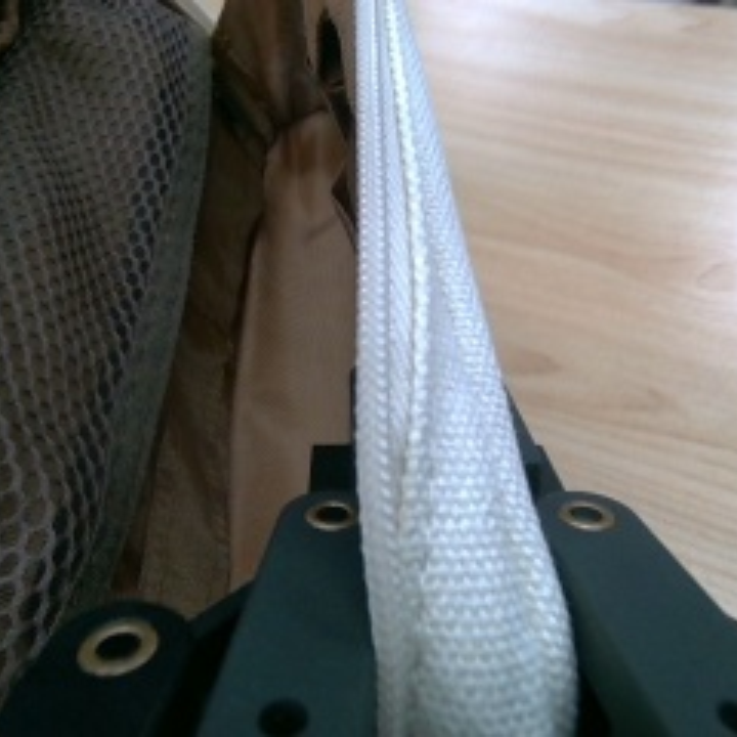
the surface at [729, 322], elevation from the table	0.0 centimeters
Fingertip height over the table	8.8 centimeters
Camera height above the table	18.1 centimeters
